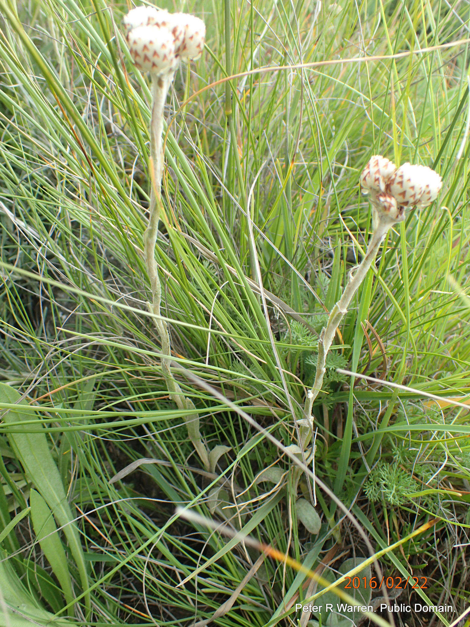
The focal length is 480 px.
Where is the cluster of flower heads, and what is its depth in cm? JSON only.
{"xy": [163, 39], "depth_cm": 12.0}
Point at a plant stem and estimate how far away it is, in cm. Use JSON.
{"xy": [153, 266], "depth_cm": 15.5}
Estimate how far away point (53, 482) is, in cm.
23.0
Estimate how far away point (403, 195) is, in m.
0.135
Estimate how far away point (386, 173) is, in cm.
13.9
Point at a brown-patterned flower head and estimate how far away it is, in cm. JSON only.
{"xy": [152, 49], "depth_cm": 12.0}
